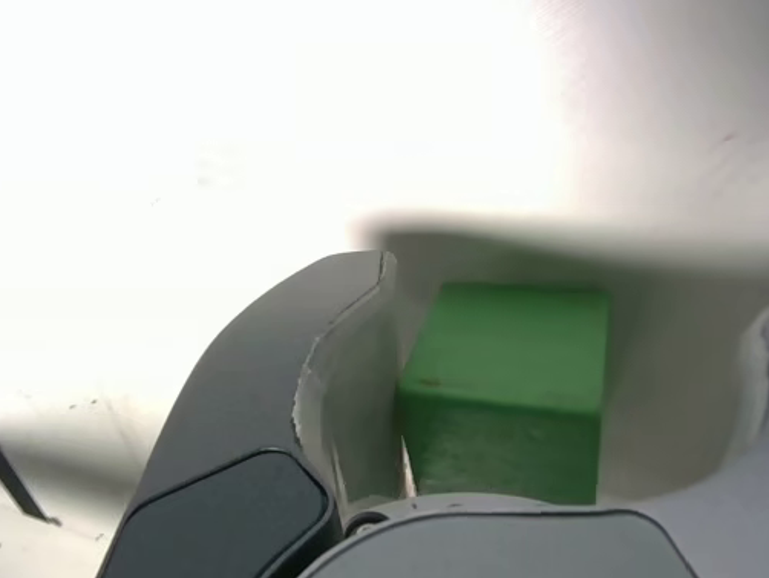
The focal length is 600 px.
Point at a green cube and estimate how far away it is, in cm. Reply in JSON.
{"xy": [501, 388], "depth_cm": 11.3}
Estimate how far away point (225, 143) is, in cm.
14.6
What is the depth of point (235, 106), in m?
0.139
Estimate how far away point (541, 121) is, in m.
0.119
